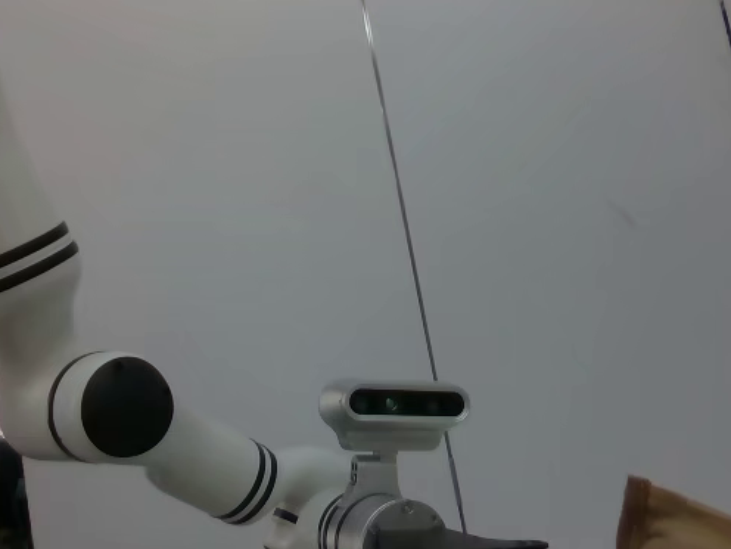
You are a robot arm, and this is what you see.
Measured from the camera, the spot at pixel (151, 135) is 877 millimetres away.
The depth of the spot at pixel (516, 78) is 940 millimetres.
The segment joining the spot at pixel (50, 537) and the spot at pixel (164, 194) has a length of 327 millimetres.
